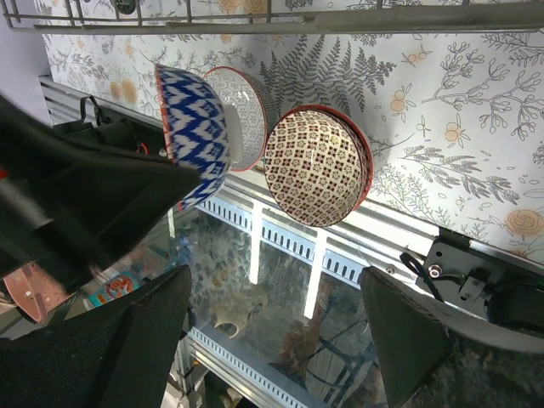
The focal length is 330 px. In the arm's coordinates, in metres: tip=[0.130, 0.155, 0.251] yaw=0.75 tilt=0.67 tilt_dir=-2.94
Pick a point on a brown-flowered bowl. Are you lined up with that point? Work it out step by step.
Brown-flowered bowl: pixel (318, 173)
Spot straight below the gripper: (415, 118)
Gap right in the picture ≈ -0.063 m
Gap up in the picture ≈ -0.045 m
Picture right, in the arm's axes = (cos(yaw), sin(yaw)) = (cos(0.75), sin(0.75)) = (0.732, 0.682)
Picture up, in the arm's axes = (-sin(yaw), cos(yaw)) = (-0.682, 0.732)
Move = gap right * picture right + gap up * picture up = -0.063 * (0.732, 0.682) + (-0.045) * (-0.682, 0.732) = (-0.015, -0.076) m
Target = tip + move = (0.130, 0.155) + (-0.015, -0.076) = (0.115, 0.079) m
Distance to move = sqrt((-0.015)^2 + (-0.076)^2) = 0.077 m
Lined up (within 0.02 m)? 0.077 >= 0.02, so no
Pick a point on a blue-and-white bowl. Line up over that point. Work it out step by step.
Blue-and-white bowl: pixel (193, 110)
Spot straight below the gripper: (415, 118)
Gap right in the picture ≈ -0.105 m
Gap up in the picture ≈ 0.034 m
Picture right, in the arm's axes = (cos(yaw), sin(yaw)) = (cos(0.75), sin(0.75)) = (0.732, 0.682)
Picture up, in the arm's axes = (-sin(yaw), cos(yaw)) = (-0.682, 0.732)
Move = gap right * picture right + gap up * picture up = -0.105 * (0.732, 0.682) + 0.034 * (-0.682, 0.732) = (-0.100, -0.047) m
Target = tip + move = (0.130, 0.155) + (-0.100, -0.047) = (0.030, 0.108) m
Distance to move = sqrt((-0.100)^2 + (-0.047)^2) = 0.110 m
Lined up already (within 0.02 m)? 0.110 >= 0.02, so no
